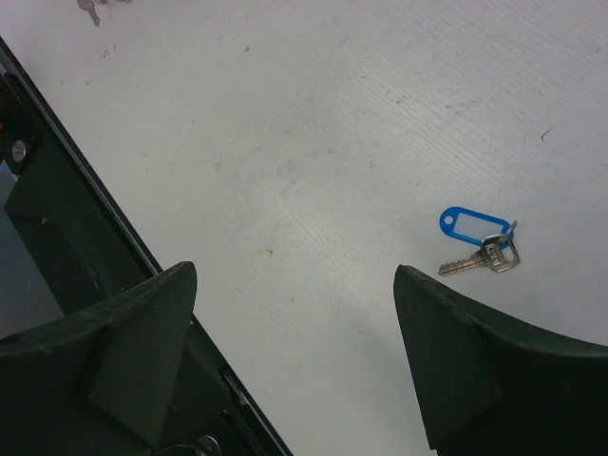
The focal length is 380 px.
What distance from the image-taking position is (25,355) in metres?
0.062

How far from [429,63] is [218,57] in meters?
0.199

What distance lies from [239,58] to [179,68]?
2.98 inches

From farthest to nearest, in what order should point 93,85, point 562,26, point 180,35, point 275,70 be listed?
point 93,85 > point 180,35 > point 275,70 > point 562,26

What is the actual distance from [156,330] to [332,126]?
0.242m

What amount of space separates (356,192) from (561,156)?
5.51 inches

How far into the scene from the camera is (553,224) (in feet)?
0.795

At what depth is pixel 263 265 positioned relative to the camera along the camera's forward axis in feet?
1.100

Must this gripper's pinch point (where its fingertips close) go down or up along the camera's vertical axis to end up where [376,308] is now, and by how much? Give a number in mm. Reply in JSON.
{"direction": "down", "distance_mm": 45}

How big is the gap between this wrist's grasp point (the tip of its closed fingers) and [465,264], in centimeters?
16.4

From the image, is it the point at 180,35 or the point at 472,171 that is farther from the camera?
the point at 180,35

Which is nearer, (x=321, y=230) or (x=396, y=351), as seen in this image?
(x=396, y=351)

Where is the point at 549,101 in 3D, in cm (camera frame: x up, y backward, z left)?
(8.3, -24.5, -16.4)

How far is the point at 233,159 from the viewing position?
0.352m

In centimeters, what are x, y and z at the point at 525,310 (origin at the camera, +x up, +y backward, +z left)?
(-5.6, -24.8, -15.0)

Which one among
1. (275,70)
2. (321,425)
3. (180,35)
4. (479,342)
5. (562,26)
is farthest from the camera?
(180,35)

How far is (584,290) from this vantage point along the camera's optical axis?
234 millimetres

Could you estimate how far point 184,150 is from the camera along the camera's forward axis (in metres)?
0.377

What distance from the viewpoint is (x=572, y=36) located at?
0.787 ft

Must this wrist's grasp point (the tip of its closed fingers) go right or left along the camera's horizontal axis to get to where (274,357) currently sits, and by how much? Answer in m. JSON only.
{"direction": "left", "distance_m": 0.022}

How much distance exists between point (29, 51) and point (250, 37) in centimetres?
35.7

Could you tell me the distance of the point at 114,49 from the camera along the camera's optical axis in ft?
1.396

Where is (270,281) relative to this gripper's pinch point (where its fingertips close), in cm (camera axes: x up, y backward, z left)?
(-3.0, -18.3, 2.5)

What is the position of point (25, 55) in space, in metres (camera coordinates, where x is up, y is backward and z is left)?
(0.232, -0.502, 0.376)

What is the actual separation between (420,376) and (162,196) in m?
0.336

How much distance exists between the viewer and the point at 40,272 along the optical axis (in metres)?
0.477

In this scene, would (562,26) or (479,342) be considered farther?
(562,26)
